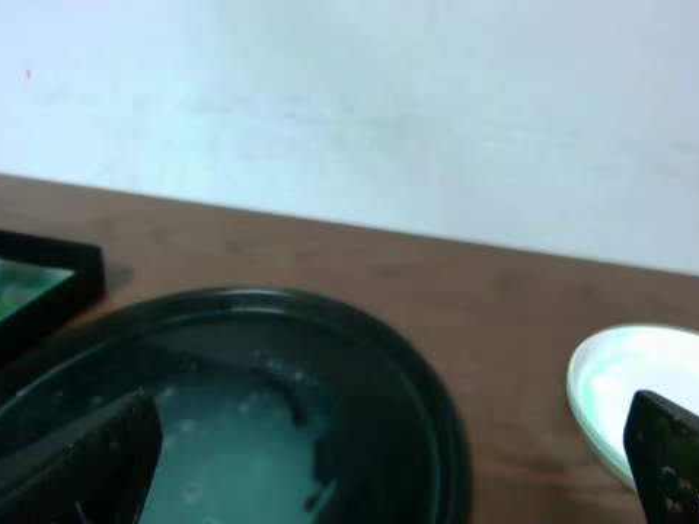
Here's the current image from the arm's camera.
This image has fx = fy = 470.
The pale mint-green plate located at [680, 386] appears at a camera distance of 0.390 m.
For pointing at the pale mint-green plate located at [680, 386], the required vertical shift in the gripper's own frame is down.
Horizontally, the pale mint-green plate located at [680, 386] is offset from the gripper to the right.
